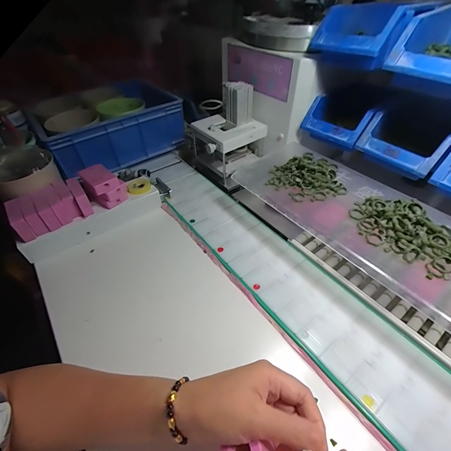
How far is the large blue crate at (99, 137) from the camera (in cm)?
65.1
